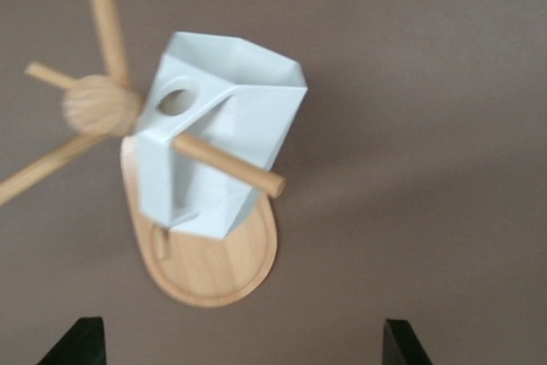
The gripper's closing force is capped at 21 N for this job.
> Starting from the current fingertip position, how should the arm move in the gripper frame to reach the white faceted cup at (224, 130)?
Left by 1.3 cm; up by 7.5 cm; forward by 6.3 cm.
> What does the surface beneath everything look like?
It is a plain, brownish-grey surface.
> Tell me which way, left or right, the TCP should go for the bamboo rack at (205, 270).
Left.
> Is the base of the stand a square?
No, the base of the stand has a rounded, elongated shape.
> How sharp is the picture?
Somewhat blurry, with soft focus.
> How far does the camera sit from the bamboo rack at (205, 270)?
About 48.3 cm.
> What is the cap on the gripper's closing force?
The closing force is capped at 21 N.
